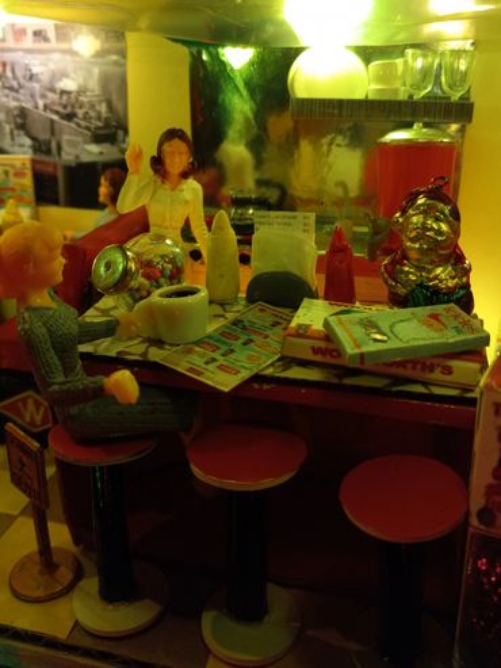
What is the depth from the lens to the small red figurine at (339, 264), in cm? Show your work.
Opposite edges: (340, 225), (339, 303)
Actual size parallel to the image plane ≈ 3.9 cm
Apparent size = sqrt((340 - 339)^2 + (303 - 225)^2) = 78 px
Focal length ≈ 520 px
Distance = focal length * actual size / apparent size = 520 * 3.9 / 78 = 26.0 cm
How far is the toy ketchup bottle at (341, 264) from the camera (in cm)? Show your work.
Opposite edges: (340, 226), (339, 303)
Actual size parallel to the image plane ≈ 3.9 cm
Apparent size = sqrt((340 - 339)^2 + (303 - 226)^2) = 77 px
Distance = focal length * actual size / apparent size = 520 * 3.9 / 77 = 26.3 cm
